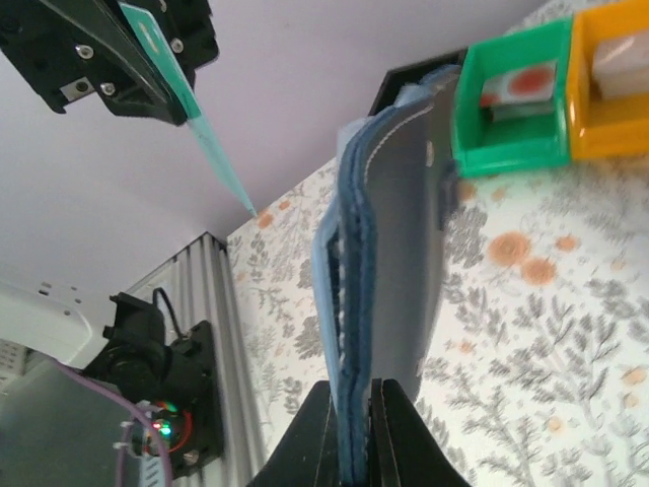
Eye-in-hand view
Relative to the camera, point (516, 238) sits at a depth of 42.7 centimetres.
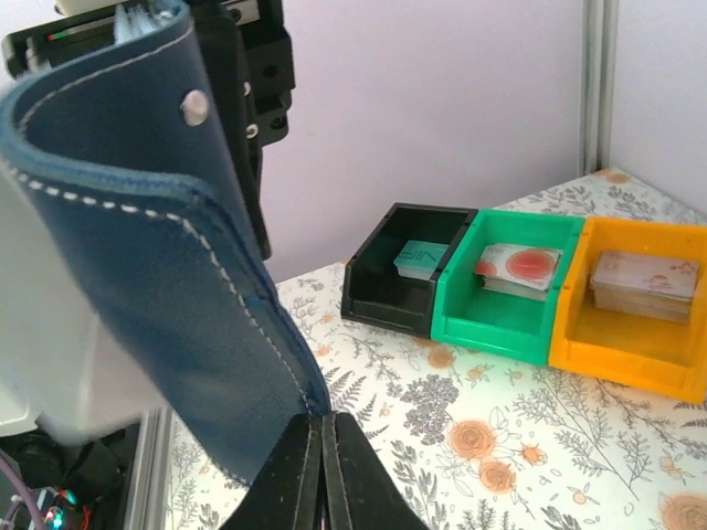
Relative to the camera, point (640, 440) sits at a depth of 42.3 centimetres.
